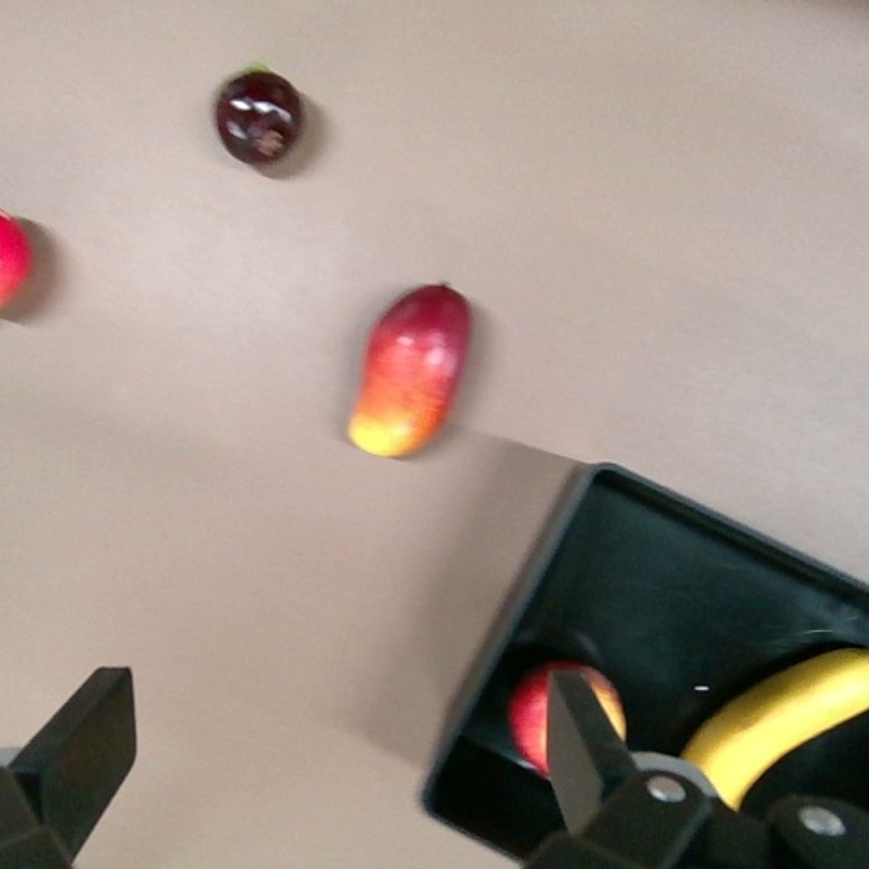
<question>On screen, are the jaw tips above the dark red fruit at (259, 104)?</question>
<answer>no</answer>
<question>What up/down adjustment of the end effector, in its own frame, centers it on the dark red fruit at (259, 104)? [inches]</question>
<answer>up: 10.1 inches</answer>
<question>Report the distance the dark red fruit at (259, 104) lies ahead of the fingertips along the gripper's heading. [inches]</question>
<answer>around 12.5 inches</answer>
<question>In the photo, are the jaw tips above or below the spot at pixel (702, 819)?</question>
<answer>above</answer>
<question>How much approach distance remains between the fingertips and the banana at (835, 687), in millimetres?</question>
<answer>around 274 millimetres</answer>
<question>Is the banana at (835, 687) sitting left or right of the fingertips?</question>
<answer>right</answer>
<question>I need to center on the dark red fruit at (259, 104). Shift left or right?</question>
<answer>left</answer>
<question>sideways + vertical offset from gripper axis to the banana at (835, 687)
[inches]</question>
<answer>right: 11.8 inches / down: 4.7 inches</answer>
